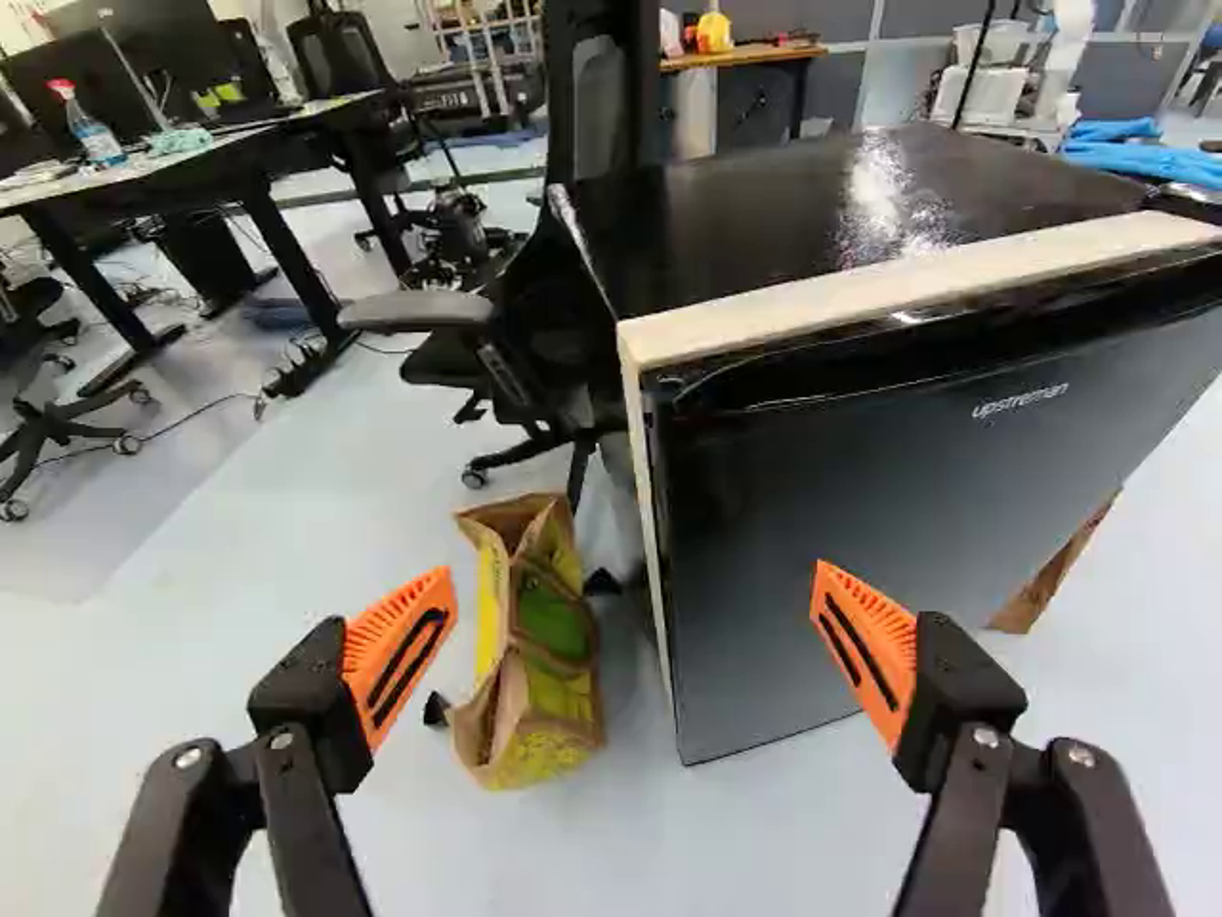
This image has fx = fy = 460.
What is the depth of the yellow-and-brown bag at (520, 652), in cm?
75.5
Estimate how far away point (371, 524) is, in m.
1.221
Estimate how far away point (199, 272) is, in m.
2.357
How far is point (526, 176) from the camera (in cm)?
376.4
